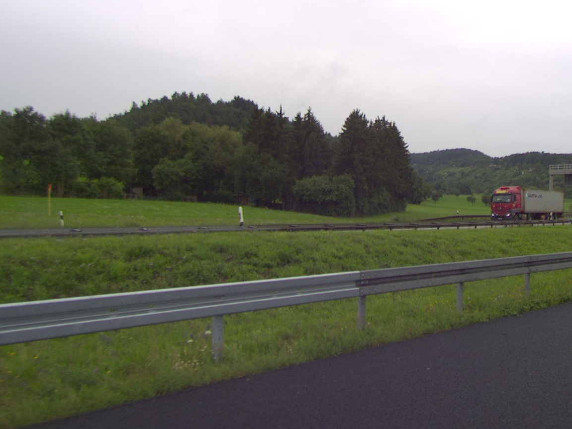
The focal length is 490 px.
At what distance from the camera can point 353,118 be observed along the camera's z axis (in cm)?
7589

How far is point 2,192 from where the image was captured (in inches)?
2215

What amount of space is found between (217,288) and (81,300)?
207cm

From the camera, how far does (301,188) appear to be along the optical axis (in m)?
74.8

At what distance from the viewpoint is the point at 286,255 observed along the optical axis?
10.2 m

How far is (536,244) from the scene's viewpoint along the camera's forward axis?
49.6 feet

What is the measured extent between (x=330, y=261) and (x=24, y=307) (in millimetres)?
5663

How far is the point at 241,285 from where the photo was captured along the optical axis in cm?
877

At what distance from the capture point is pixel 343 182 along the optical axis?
7269 centimetres

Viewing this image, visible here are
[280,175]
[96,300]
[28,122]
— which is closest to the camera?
[96,300]

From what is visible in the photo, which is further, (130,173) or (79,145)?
(130,173)

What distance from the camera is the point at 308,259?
1028cm

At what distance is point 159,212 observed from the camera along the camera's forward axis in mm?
51068

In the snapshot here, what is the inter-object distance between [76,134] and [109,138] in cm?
880

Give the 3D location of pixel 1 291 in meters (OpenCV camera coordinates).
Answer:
(-3.86, 1.02, 7.24)

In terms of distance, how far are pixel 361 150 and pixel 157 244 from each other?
68.7m

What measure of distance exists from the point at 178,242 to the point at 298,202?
2655 inches

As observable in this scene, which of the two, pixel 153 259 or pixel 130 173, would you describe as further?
pixel 130 173

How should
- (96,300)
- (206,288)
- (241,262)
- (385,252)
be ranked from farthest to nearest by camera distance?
(385,252)
(241,262)
(206,288)
(96,300)

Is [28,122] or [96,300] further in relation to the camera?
[28,122]

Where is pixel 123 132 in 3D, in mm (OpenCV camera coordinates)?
(-24975, -12264, 80117)

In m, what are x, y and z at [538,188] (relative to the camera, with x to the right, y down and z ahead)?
(29.60, -2.94, 54.66)

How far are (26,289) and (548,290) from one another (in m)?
8.45
